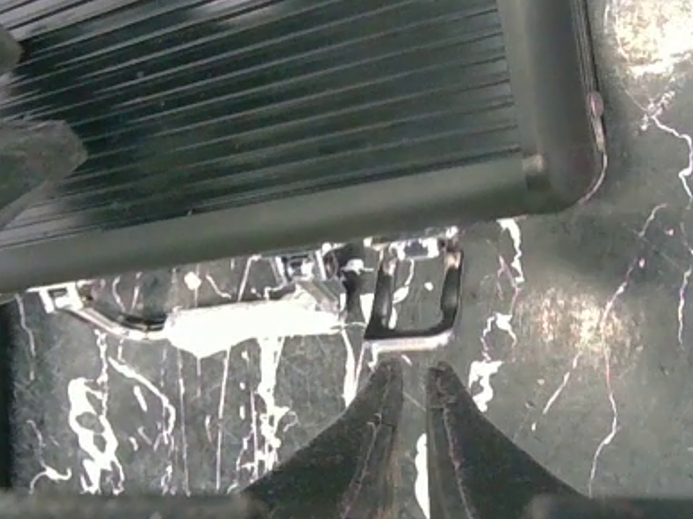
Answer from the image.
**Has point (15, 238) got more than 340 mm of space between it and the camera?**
nope

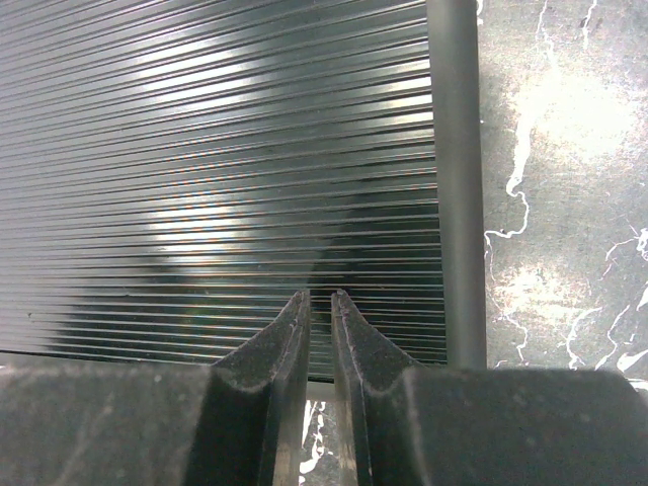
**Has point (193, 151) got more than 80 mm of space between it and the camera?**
yep

